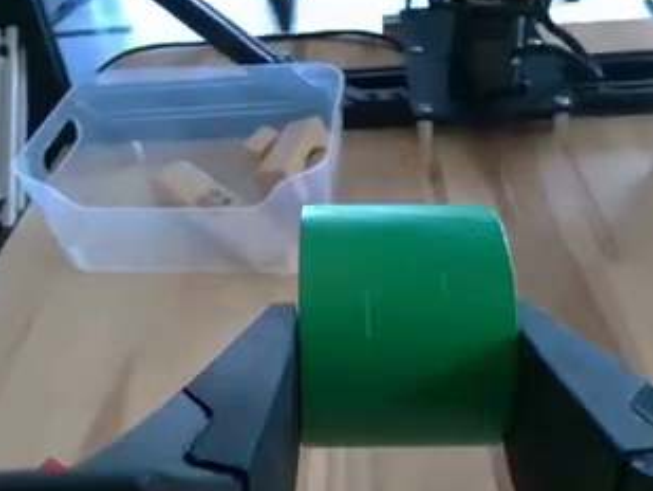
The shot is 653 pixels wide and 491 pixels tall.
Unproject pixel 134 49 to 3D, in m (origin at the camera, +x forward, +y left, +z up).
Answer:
(0.707, 0.201, 0.204)

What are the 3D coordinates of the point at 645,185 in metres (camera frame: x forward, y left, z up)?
(0.480, -0.225, 0.043)

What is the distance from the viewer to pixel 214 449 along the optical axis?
0.208 ft

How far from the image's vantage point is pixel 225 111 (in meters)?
0.523

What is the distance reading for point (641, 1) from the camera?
8.885 feet

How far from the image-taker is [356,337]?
0.094 metres

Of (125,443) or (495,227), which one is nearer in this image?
(125,443)

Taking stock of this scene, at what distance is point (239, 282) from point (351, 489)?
0.526ft

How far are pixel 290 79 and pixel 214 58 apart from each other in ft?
0.741

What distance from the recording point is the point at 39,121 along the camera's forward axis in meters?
0.554

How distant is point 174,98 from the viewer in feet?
1.722

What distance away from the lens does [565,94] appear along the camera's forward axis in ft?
1.749

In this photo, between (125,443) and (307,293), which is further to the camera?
(307,293)

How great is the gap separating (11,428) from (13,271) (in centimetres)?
13.3

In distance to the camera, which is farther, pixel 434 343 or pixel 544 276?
pixel 544 276

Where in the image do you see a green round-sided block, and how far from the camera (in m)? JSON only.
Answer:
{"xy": [408, 324], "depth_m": 0.094}

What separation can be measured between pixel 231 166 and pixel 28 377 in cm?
20.5

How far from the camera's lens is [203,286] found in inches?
17.29
